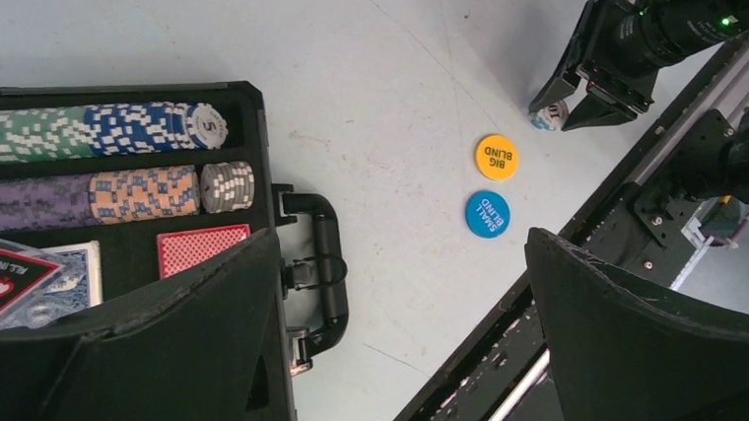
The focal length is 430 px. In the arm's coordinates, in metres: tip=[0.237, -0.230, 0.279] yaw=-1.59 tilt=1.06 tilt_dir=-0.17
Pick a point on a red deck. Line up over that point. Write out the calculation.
Red deck: pixel (198, 246)
Spot straight below the gripper: (332, 246)
Offset right in the image ≈ -0.106 m
Offset up in the image ≈ -0.001 m
Image right, in the arm's axes = (cos(yaw), sin(yaw)) = (cos(-1.59), sin(-1.59)) = (-0.019, -1.000)
Image up, in the arm's axes = (-sin(yaw), cos(yaw)) = (1.000, -0.019)
Move = offset right × image right + offset up × image up = -0.106 × (-0.019, -1.000) + (-0.001) × (1.000, -0.019) = (0.001, 0.106) m
Target = tip + move = (0.237, -0.230) + (0.001, 0.106) = (0.238, -0.124) m
Length of the move = √(0.001² + 0.106²) = 0.106 m
Lined up before moving (within 0.02 m)? 0.106 ≥ 0.02, so no
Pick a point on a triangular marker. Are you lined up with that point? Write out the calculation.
Triangular marker: pixel (11, 278)
Spot straight below the gripper: (332, 246)
Offset right in the image ≈ -0.220 m
Offset up in the image ≈ -0.022 m
Image right, in the arm's axes = (cos(yaw), sin(yaw)) = (cos(-1.59), sin(-1.59)) = (-0.019, -1.000)
Image up, in the arm's axes = (-sin(yaw), cos(yaw)) = (1.000, -0.019)
Move = offset right × image right + offset up × image up = -0.220 × (-0.019, -1.000) + (-0.022) × (1.000, -0.019) = (-0.018, 0.220) m
Target = tip + move = (0.237, -0.230) + (-0.018, 0.220) = (0.219, -0.010) m
Length of the move = √((-0.018)² + 0.220²) = 0.221 m
Lined up (within 0.02 m)? 0.221 ≥ 0.02, so no
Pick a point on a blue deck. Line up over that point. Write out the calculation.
Blue deck: pixel (80, 273)
Spot straight below the gripper: (332, 246)
Offset right in the image ≈ -0.184 m
Offset up in the image ≈ -0.021 m
Image right, in the arm's axes = (cos(yaw), sin(yaw)) = (cos(-1.59), sin(-1.59)) = (-0.019, -1.000)
Image up, in the arm's axes = (-sin(yaw), cos(yaw)) = (1.000, -0.019)
Move = offset right × image right + offset up × image up = -0.184 × (-0.019, -1.000) + (-0.021) × (1.000, -0.019) = (-0.018, 0.184) m
Target = tip + move = (0.237, -0.230) + (-0.018, 0.184) = (0.219, -0.046) m
Length of the move = √((-0.018)² + 0.184²) = 0.185 m
Lined up before moving (within 0.02 m)? 0.185 ≥ 0.02, so no
